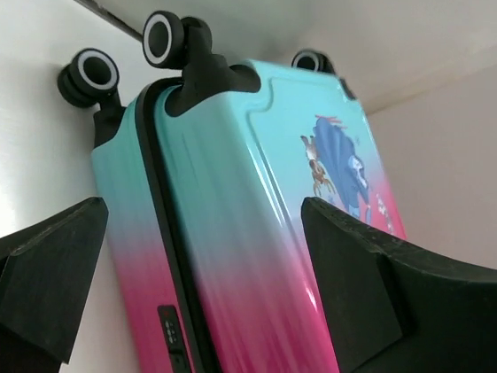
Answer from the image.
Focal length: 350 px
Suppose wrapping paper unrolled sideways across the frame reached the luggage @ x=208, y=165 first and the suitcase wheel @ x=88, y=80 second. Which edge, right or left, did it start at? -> Right.
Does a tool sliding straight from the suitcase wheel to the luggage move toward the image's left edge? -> No.
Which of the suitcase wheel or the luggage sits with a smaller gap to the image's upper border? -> The suitcase wheel.
